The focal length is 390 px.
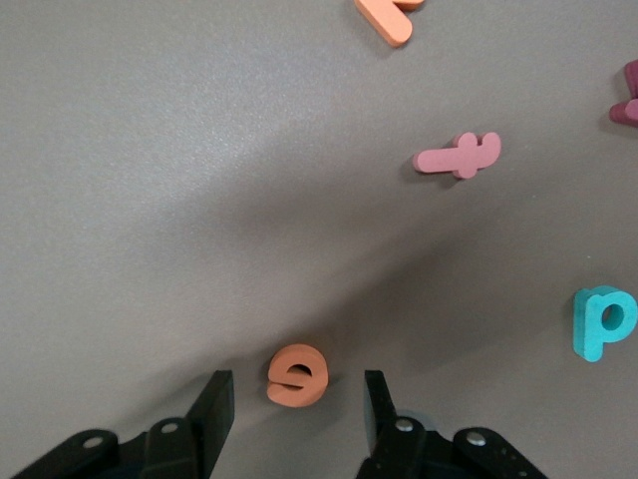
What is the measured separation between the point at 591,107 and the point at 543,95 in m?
0.021

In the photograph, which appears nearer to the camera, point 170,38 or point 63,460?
point 63,460

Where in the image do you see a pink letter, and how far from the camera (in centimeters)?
(459, 155), 14.8 centimeters

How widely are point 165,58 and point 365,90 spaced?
0.246 ft

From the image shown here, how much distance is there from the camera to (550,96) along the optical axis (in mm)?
153

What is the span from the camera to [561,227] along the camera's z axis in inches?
6.42

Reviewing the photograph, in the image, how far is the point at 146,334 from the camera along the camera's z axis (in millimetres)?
158

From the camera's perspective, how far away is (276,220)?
15.4 centimetres

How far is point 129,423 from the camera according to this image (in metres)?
0.164

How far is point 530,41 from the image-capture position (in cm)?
14.9

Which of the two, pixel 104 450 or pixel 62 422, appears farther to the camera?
pixel 62 422

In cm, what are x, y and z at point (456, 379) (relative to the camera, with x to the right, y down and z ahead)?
(6.0, 6.1, 17.2)

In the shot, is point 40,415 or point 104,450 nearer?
point 104,450

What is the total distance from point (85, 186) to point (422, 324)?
0.146m

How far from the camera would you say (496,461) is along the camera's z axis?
3.78 inches

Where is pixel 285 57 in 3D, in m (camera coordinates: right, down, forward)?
(-0.014, -0.070, 0.144)

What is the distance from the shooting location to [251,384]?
165 millimetres

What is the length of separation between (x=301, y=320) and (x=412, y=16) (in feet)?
0.415
